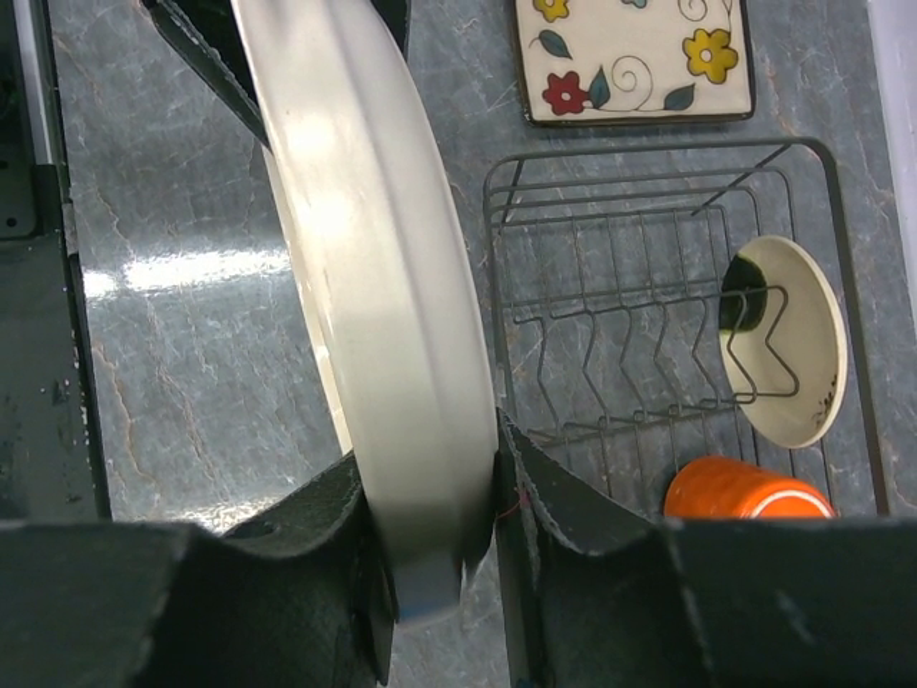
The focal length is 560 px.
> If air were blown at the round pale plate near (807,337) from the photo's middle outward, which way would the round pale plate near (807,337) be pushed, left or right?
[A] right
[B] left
A
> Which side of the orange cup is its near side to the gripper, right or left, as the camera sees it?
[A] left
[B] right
A
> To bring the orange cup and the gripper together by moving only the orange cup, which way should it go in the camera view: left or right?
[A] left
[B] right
A
